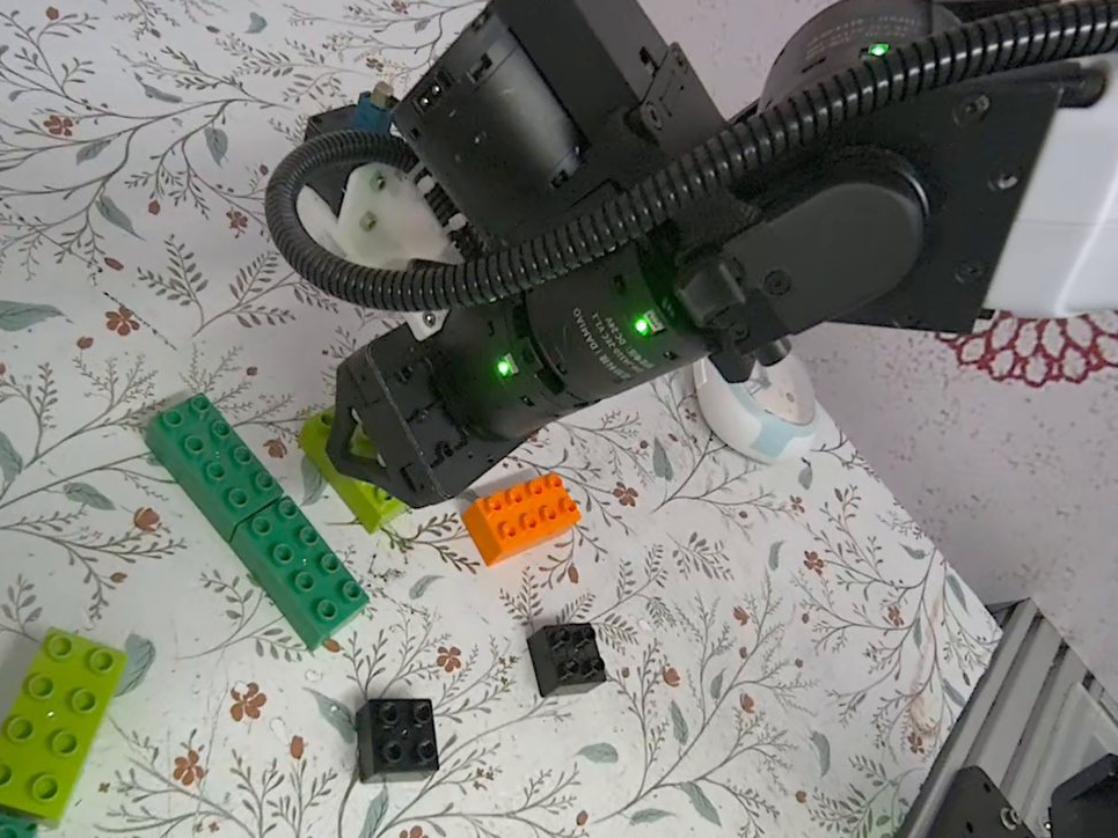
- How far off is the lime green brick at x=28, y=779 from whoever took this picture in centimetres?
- 28.6 cm
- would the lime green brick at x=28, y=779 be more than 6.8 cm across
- No
